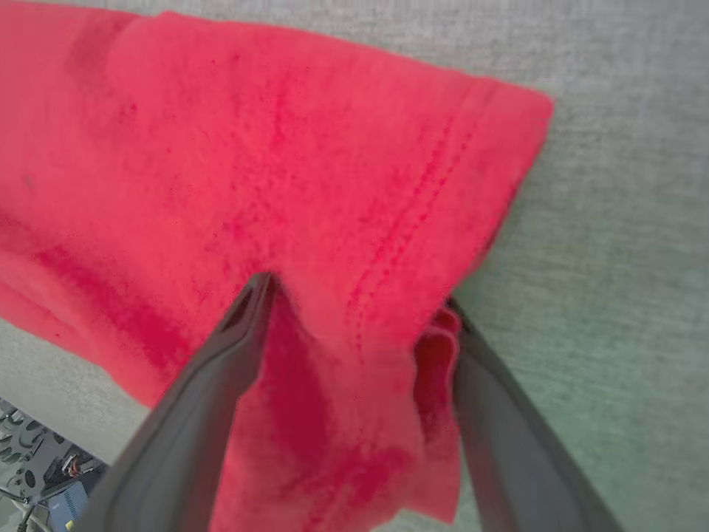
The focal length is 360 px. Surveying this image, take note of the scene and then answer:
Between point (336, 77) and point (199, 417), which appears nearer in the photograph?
point (199, 417)

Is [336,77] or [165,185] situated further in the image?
[165,185]

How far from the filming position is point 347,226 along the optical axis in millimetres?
95

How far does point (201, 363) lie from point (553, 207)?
0.285ft

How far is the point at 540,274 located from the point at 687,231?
31 millimetres

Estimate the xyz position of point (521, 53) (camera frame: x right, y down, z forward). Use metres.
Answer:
(0.040, -0.051, 0.085)

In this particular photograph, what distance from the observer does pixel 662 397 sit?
0.085 metres

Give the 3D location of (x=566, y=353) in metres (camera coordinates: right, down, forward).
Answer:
(0.052, 0.021, 0.090)

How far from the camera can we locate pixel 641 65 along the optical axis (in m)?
0.079

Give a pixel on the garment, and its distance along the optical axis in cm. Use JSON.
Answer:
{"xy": [203, 148], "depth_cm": 10.7}

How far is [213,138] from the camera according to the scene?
0.106 meters

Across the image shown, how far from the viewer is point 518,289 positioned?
91 mm

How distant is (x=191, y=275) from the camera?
0.386ft

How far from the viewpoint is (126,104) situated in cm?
11.2

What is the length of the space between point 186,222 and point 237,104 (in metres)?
0.041

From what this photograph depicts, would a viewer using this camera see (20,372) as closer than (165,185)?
No

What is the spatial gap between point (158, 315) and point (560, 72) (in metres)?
0.141

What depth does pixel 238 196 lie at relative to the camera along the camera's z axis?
0.107 m
